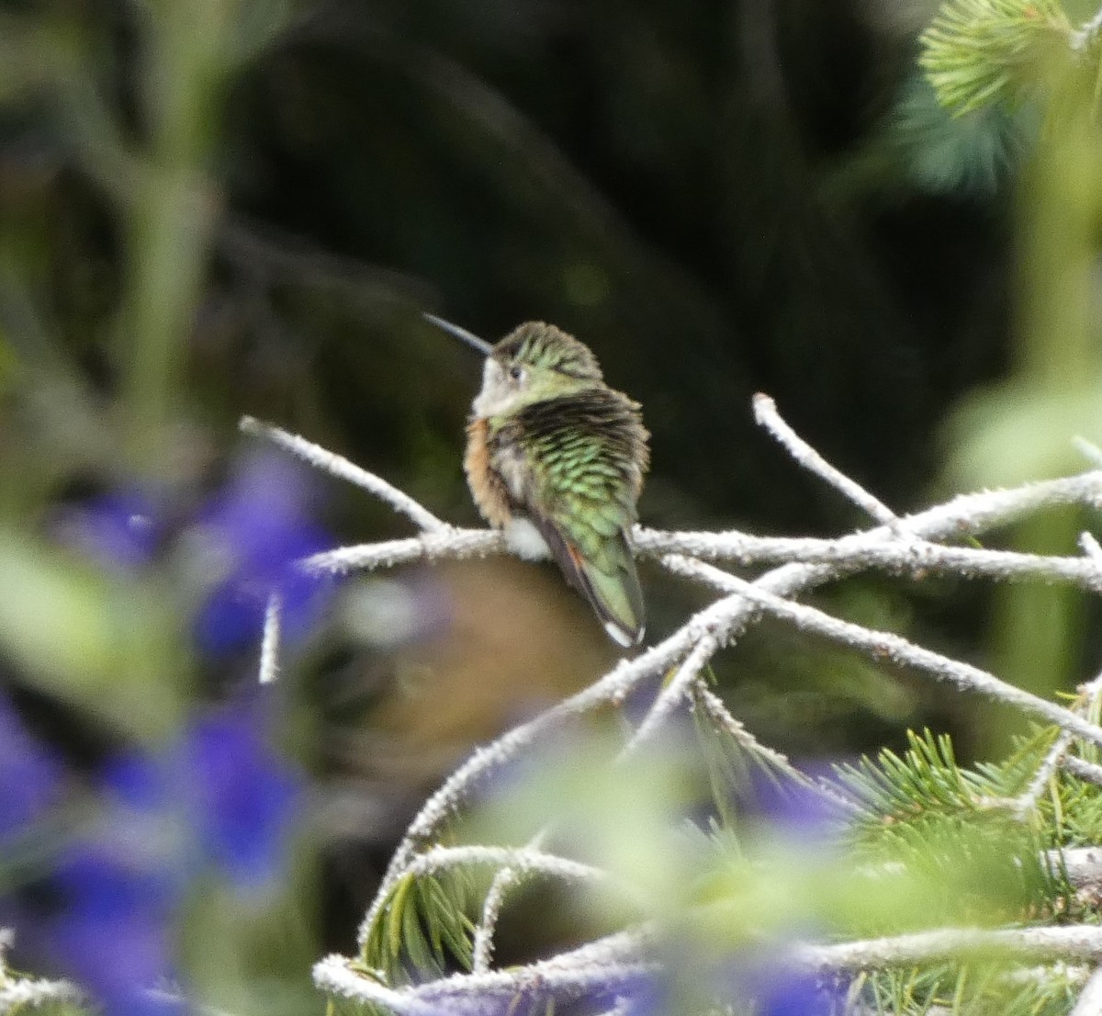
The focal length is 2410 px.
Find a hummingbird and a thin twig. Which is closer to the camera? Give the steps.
Hummingbird: at (560, 463), depth ≈ 52.7 cm
Thin twig: at (343, 472), depth ≈ 42.6 cm
Compare the depths: 42.6 < 52.7
Answer: thin twig
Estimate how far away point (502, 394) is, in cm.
56.8
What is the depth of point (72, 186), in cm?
63.4
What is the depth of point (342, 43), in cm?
67.8
